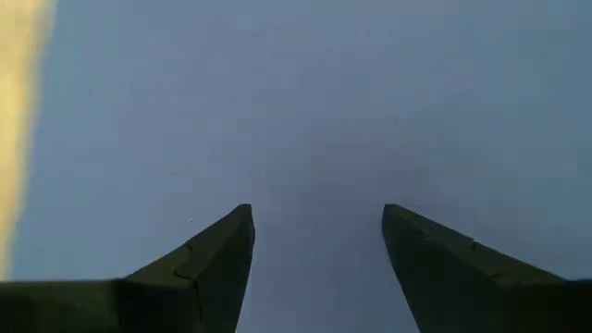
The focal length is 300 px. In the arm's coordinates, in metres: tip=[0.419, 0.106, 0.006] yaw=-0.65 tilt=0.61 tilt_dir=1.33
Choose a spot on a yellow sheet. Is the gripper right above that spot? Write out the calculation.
Yellow sheet: at (23, 46)
Where the gripper would land: (328, 219)
Offset right in the image ~ -0.171 m
Offset up in the image ~ 0.096 m
Image right, in the arm's axes = (cos(yaw), sin(yaw)) = (cos(-0.65), sin(-0.65)) = (0.796, -0.605)
Image up, in the arm's axes = (-sin(yaw), cos(yaw)) = (0.605, 0.796)
Move = offset right * image right + offset up * image up = -0.171 * (0.796, -0.605) + 0.096 * (0.605, 0.796) = (-0.078, 0.180) m
Goal = tip + move = (0.419, 0.106) + (-0.078, 0.180) = (0.341, 0.286) m
Length of the move = sqrt((-0.078)**2 + 0.180**2) = 0.196 m
Lined up (within 0.02 m)? 0.196 >= 0.02, so no
